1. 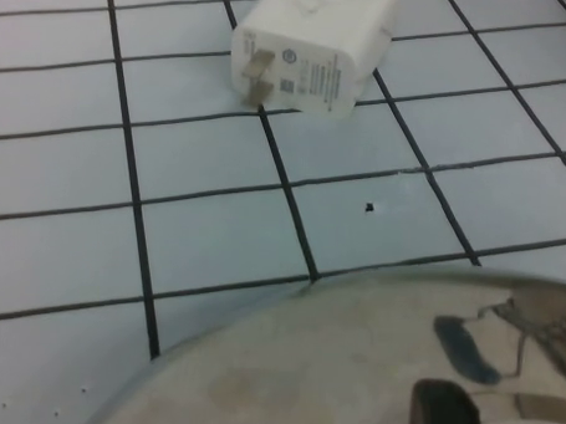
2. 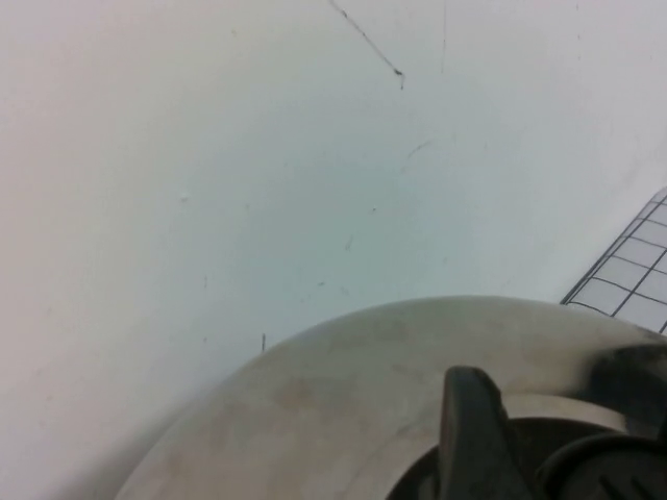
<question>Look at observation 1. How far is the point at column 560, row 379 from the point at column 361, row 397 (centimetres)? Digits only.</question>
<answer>4.5</answer>
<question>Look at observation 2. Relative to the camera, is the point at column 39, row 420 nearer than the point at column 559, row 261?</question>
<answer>yes</answer>
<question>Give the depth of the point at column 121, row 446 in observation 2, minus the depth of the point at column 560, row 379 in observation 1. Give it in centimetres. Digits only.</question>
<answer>7.1</answer>
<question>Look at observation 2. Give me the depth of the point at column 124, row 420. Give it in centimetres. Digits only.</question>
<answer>23.8</answer>
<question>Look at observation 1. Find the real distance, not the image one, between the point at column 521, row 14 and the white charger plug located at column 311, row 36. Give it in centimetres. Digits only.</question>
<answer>13.0</answer>
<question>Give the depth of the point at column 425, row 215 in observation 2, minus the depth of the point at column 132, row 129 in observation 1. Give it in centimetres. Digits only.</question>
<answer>9.0</answer>
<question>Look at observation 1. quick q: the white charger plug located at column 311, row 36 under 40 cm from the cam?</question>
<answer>yes</answer>
